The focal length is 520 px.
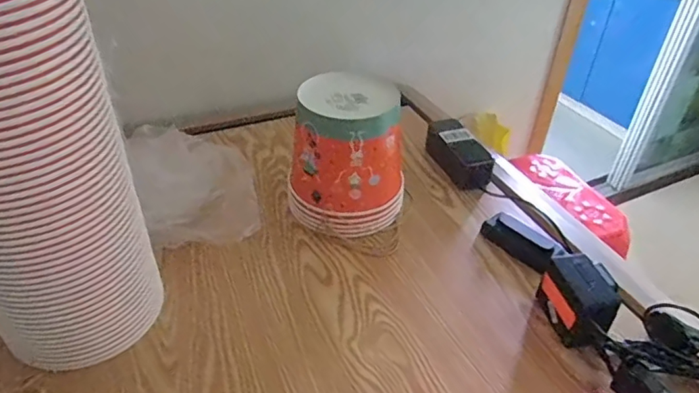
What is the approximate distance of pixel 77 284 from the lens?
19.88 inches

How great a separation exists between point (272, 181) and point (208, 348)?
0.958 feet

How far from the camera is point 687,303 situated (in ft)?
7.446

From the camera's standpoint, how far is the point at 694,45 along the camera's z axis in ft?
5.814

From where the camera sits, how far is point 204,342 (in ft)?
1.825

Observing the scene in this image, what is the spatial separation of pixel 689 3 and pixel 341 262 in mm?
1724

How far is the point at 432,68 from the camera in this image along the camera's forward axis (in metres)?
1.269

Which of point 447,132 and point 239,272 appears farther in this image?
point 447,132

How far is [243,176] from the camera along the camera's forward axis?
2.408ft

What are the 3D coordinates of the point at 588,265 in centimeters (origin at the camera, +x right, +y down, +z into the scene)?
(26.0, 7.5, 56.8)

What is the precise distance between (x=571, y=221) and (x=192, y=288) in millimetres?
517

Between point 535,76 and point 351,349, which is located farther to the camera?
point 535,76

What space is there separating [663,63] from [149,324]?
197.7 cm

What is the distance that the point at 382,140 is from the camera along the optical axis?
646 mm

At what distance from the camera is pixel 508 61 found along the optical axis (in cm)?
127.6

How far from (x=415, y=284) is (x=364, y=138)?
0.190 metres

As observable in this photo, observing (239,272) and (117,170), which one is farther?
(239,272)

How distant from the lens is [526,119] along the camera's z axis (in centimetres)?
133.0

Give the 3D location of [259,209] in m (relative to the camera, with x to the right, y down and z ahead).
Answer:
(-0.122, 0.017, 0.708)

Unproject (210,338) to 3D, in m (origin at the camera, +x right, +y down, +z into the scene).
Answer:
(-0.150, 0.153, 0.561)

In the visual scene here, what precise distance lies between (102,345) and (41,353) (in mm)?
54

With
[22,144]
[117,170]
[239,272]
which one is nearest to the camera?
[22,144]

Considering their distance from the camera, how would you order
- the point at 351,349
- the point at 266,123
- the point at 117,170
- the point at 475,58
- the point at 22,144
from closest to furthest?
the point at 22,144 < the point at 117,170 < the point at 351,349 < the point at 266,123 < the point at 475,58
